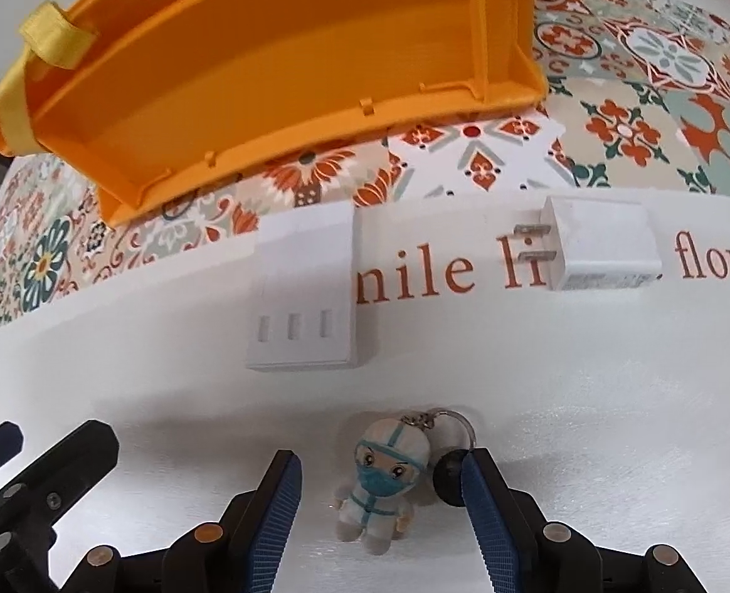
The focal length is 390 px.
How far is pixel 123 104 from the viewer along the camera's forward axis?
15.4 centimetres

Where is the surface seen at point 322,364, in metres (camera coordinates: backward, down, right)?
(-0.151, 0.027, -0.017)

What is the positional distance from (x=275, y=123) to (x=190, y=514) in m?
0.209

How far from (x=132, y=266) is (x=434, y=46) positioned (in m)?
0.218

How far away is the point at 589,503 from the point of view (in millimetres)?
117

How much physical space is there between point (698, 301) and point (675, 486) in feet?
0.280

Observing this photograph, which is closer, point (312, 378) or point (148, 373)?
point (312, 378)

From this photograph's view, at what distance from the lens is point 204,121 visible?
18.5 cm

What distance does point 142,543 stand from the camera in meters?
0.155

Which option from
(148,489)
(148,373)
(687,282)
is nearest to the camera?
(687,282)

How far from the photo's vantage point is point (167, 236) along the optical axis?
22.1cm

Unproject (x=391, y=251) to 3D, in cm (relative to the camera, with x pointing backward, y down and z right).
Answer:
(-17.6, -2.1, 1.2)

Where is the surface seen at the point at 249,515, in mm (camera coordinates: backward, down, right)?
(-79, 51, -29)

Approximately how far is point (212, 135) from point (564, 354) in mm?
210

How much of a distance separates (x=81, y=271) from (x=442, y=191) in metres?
0.264

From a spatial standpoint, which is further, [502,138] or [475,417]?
[502,138]

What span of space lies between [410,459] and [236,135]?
0.189 m

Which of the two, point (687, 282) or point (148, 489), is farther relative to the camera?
point (148, 489)

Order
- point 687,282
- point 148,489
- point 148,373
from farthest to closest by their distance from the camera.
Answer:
point 148,373 > point 148,489 > point 687,282

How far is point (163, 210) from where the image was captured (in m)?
0.231

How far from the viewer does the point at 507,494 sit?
0.083m

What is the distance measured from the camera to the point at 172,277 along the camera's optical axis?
207 millimetres

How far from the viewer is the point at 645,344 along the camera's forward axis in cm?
13.3
